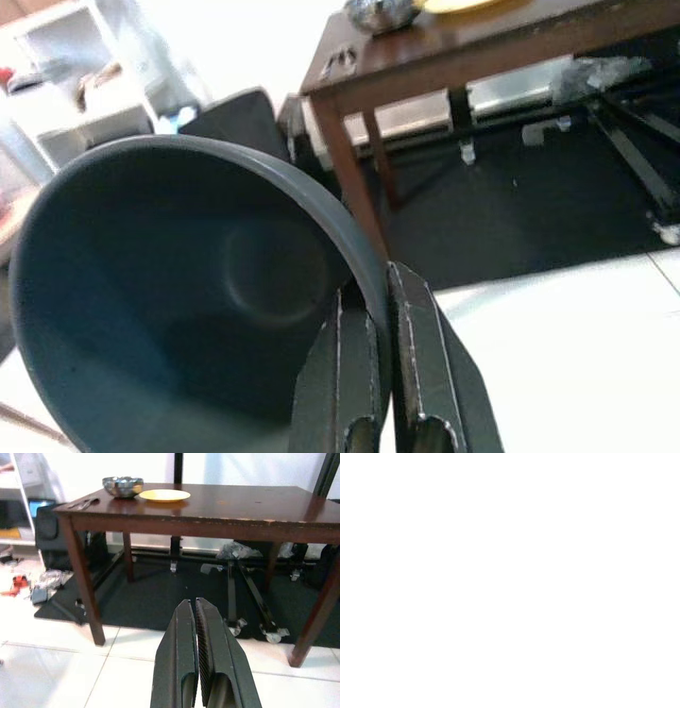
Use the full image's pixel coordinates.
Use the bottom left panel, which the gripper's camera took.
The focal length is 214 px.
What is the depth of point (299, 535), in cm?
61.6
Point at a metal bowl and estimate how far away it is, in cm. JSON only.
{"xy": [122, 486], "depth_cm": 79.4}
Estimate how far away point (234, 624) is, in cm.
103.0
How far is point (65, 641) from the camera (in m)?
1.069
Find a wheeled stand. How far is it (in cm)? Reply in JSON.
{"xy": [258, 597], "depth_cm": 117.8}
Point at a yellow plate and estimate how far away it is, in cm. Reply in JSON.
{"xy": [164, 494], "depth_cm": 85.3}
